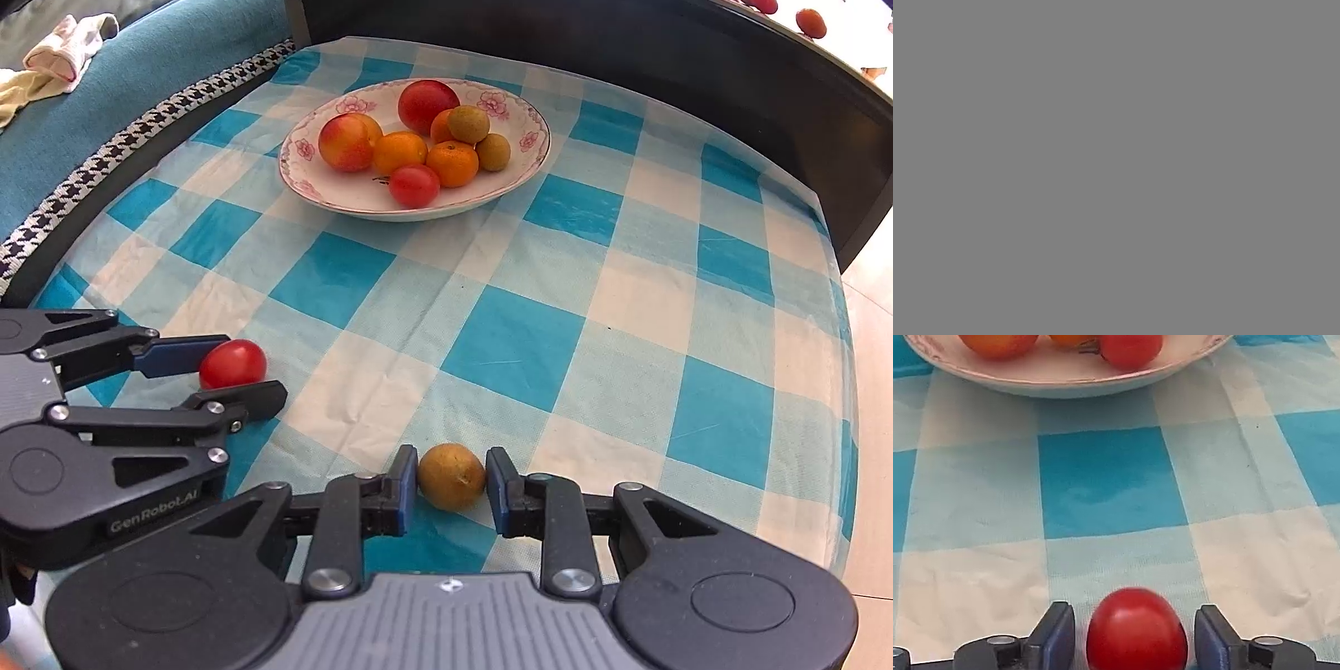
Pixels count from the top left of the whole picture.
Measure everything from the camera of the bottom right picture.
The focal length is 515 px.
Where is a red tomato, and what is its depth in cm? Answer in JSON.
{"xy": [1136, 643], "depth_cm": 13.5}
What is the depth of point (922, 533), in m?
0.194
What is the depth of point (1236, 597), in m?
0.181
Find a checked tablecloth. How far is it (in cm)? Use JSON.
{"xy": [1209, 463], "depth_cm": 22.3}
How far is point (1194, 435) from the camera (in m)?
0.233
